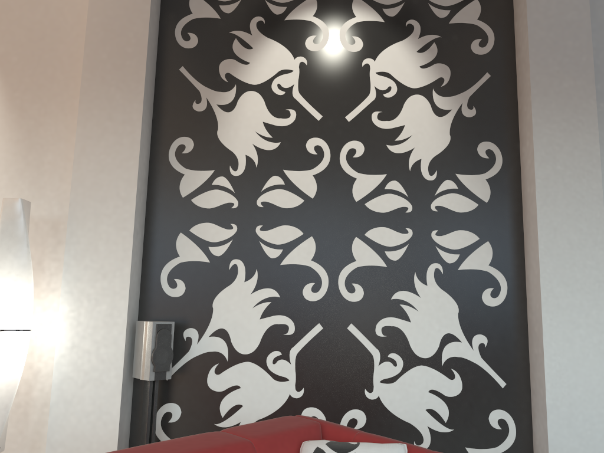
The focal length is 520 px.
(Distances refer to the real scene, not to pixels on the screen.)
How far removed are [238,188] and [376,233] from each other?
92cm

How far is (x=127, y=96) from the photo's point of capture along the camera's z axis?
10.7 ft

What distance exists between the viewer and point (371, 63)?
137 inches

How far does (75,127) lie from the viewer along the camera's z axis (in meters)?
3.43

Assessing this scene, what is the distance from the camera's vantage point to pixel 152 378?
115 inches

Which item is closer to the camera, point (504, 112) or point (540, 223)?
point (540, 223)

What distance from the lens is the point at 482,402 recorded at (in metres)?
3.14

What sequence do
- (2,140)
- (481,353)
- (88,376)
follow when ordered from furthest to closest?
(2,140), (481,353), (88,376)

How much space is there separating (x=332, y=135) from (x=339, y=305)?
109 centimetres

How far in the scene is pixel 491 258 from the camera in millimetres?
3276

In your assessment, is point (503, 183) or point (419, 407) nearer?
point (419, 407)

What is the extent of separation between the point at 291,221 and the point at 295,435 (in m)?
1.54

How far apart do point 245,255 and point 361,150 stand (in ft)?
3.29

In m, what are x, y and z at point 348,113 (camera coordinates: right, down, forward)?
(0.30, -0.74, 3.43)

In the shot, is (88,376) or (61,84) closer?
(88,376)

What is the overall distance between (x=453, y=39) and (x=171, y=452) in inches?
120

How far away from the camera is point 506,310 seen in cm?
322

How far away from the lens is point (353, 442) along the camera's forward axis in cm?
193

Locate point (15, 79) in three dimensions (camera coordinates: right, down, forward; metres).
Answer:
(-1.91, -0.98, 3.49)

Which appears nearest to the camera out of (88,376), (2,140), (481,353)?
(88,376)

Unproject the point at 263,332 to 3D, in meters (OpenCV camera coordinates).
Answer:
(-0.24, 0.65, 3.21)

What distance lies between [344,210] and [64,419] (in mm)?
2036

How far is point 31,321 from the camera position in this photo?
2877mm
